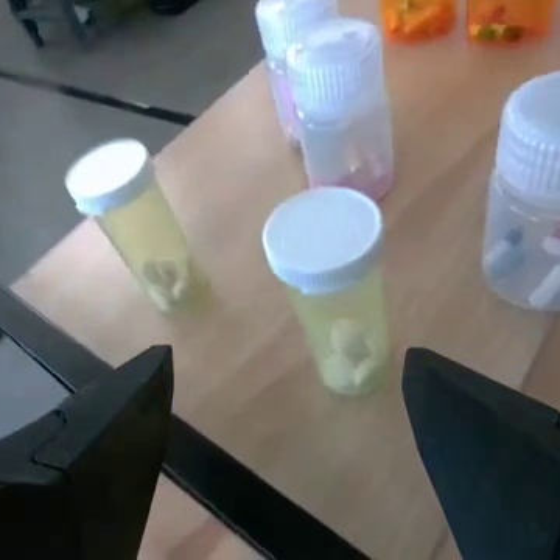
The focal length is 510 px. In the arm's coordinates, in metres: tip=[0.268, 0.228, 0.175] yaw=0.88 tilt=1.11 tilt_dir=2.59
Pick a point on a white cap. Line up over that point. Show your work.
White cap: at (322, 231)
Spot straight below the gripper: (333, 456)
Offset right in the image ≈ 0.011 m (measured in the arm's xy plane; from this camera angle, the point appears left of the landing spot)
Offset up in the image ≈ 0.025 m
Image right, in the arm's axes = (cos(yaw), sin(yaw)) = (cos(0.88), sin(0.88)) = (0.637, 0.771)
Image up, in the arm's axes = (-sin(yaw), cos(yaw)) = (-0.771, 0.637)
Move = offset right × image right + offset up × image up = 0.011 × (0.637, 0.771) + 0.025 × (-0.771, 0.637) = (-0.012, 0.024) m
New position = tip + move = (0.268, 0.228) + (-0.012, 0.024) = (0.256, 0.252) m
Length of the move = √((-0.012)² + 0.024²) = 0.027 m
Lined up to begin with (within 0.02 m)? 0.027 ≥ 0.02, so no
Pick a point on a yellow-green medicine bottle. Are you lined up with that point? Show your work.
Yellow-green medicine bottle: at (112, 184)
Spot straight below the gripper: (333, 456)
Offset right in the image ≈ -0.048 m
Offset up in the image ≈ 0.061 m
Image right, in the arm's axes = (cos(yaw), sin(yaw)) = (cos(0.88), sin(0.88)) = (0.637, 0.771)
Image up, in the arm's axes = (-sin(yaw), cos(yaw)) = (-0.771, 0.637)
Move = offset right × image right + offset up × image up = -0.048 × (0.637, 0.771) + 0.061 × (-0.771, 0.637) = (-0.078, 0.002) m
New position = tip + move = (0.268, 0.228) + (-0.078, 0.002) = (0.190, 0.230) m
Length of the move = √((-0.078)² + 0.002²) = 0.078 m
Lined up (within 0.02 m)? 0.078 ≥ 0.02, so no
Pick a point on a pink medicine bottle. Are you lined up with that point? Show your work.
Pink medicine bottle: at (336, 56)
Spot straight below the gripper: (333, 456)
Offset right in the image ≈ 0.023 m
Offset up in the image ≈ 0.102 m
Image right, in the arm's axes = (cos(yaw), sin(yaw)) = (cos(0.88), sin(0.88)) = (0.637, 0.771)
Image up, in the arm's axes = (-sin(yaw), cos(yaw)) = (-0.771, 0.637)
Move = offset right × image right + offset up × image up = 0.023 × (0.637, 0.771) + 0.102 × (-0.771, 0.637) = (-0.064, 0.083) m
New position = tip + move = (0.268, 0.228) + (-0.064, 0.083) = (0.204, 0.311) m
Length of the move = √((-0.064)² + 0.083²) = 0.105 m
Lined up (within 0.02 m)? 0.105 ≥ 0.02, so no
